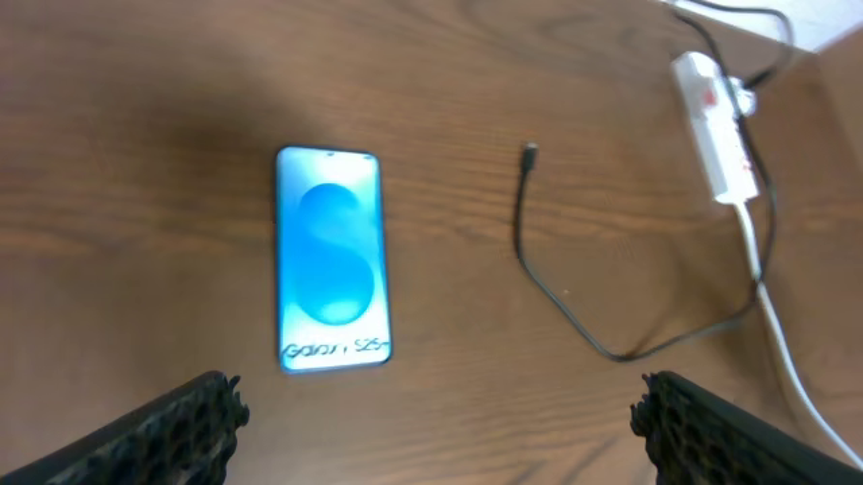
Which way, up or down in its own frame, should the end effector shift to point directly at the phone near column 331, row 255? down
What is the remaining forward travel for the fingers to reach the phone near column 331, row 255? 7.6 in
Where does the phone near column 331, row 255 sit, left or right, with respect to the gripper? left
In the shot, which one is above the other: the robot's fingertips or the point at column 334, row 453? the robot's fingertips
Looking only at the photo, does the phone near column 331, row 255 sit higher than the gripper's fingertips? yes
